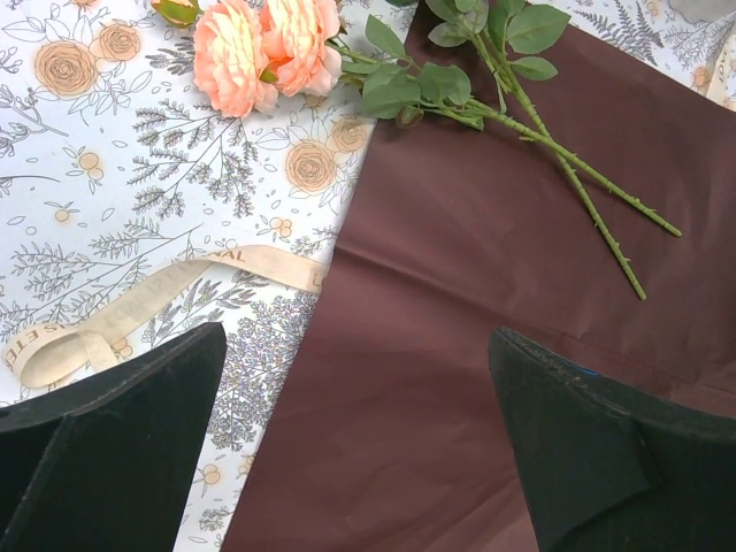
**Is the tool tip left of the cream ribbon located at x=44, y=353? Yes or no?**
No.

**Quick check: fingertips to the cream ribbon located at x=44, y=353, along the approach axis, how far?**
About 0.074 m.

